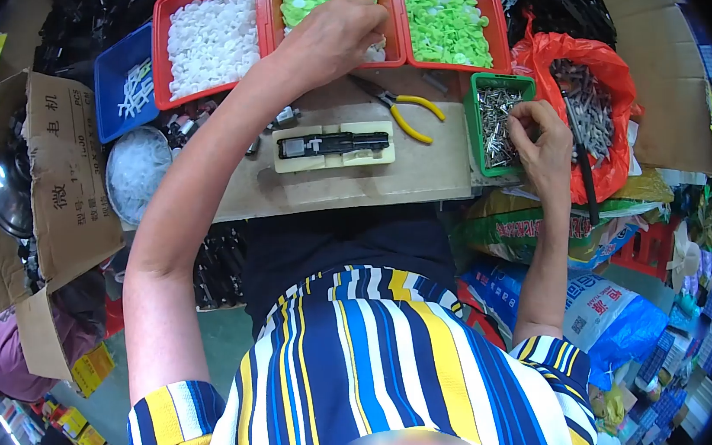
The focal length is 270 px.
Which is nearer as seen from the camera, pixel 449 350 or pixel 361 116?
pixel 449 350

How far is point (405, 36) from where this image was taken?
0.757ft

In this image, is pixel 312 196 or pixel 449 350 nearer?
pixel 449 350

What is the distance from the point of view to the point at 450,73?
0.296 m

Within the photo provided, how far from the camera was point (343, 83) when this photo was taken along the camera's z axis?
0.288 m

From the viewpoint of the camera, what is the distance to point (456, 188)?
328 millimetres

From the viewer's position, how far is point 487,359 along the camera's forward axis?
18.7 centimetres

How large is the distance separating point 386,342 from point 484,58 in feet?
1.137

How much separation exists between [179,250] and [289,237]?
24.9 cm

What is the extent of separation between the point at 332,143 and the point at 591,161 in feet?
1.469

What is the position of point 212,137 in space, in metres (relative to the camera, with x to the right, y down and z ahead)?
(-0.110, -0.066, 0.177)

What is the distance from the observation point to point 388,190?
32.0 cm

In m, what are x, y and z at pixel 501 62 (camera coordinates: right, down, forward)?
(0.185, -0.204, 0.256)

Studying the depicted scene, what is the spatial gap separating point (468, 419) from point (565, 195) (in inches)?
9.59

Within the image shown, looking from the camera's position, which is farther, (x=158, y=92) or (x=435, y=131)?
(x=435, y=131)

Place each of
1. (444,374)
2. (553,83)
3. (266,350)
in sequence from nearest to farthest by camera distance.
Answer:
(444,374) → (266,350) → (553,83)

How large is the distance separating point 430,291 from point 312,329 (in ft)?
0.621

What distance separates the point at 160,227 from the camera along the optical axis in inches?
6.83

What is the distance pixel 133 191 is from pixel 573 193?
2.043ft

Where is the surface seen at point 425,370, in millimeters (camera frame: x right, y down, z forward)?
(57, 117, 184)

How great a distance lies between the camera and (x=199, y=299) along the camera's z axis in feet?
2.004

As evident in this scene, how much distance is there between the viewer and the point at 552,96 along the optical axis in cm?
24.8

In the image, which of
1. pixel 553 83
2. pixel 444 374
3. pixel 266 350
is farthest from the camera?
pixel 553 83
